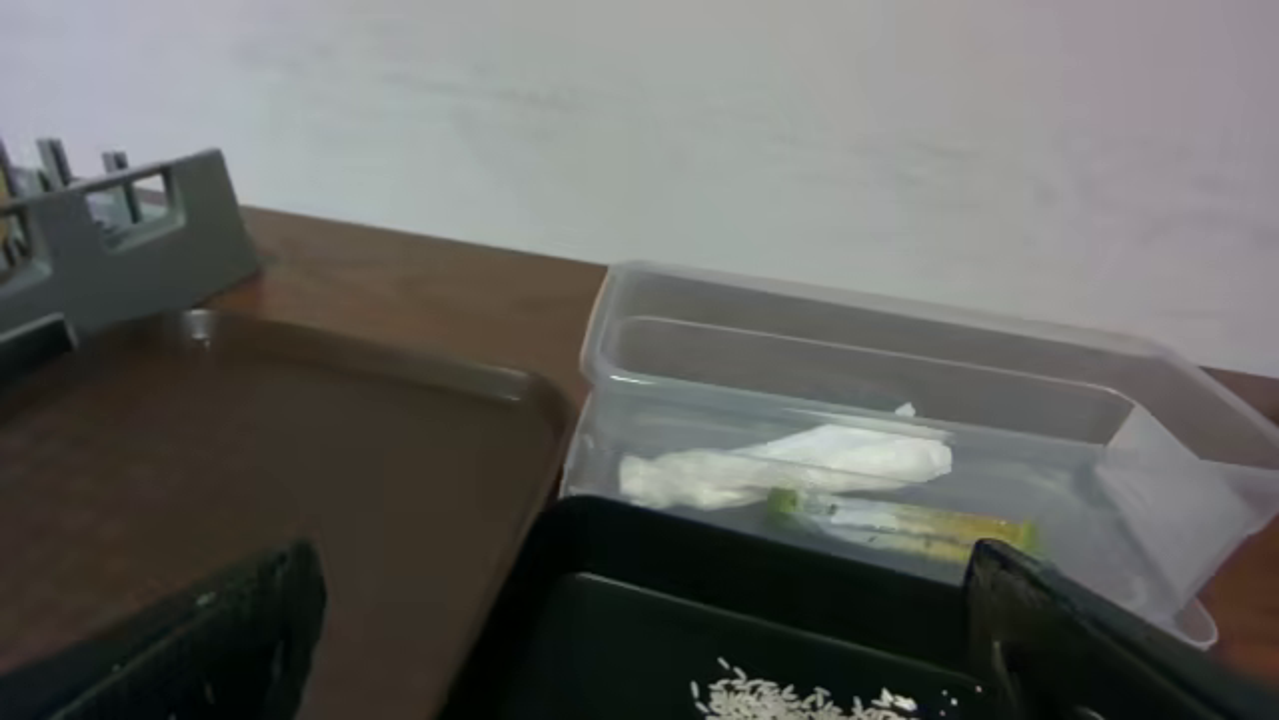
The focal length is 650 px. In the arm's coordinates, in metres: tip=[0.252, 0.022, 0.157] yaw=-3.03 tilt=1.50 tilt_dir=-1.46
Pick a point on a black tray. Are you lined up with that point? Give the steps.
Black tray: at (640, 583)
Spot straight below the gripper: below the picture
Gap right in the picture ≈ 0.015 m
Gap up in the picture ≈ 0.146 m
Picture right, in the arm's axes = (cos(yaw), sin(yaw)) = (cos(-3.03), sin(-3.03)) = (-0.994, -0.111)
Picture up, in the arm's axes = (-sin(yaw), cos(yaw)) = (0.111, -0.994)
Move = gap right × picture right + gap up × picture up = 0.015 × (-0.994, -0.111) + 0.146 × (0.111, -0.994) = (0.001, -0.147) m
New position = tip + move = (0.252, 0.022) + (0.001, -0.147) = (0.253, -0.125) m
Distance to move = √(0.001² + (-0.147)²) = 0.147 m
Lined up (within 0.02 m)? 0.147 ≥ 0.02, so no
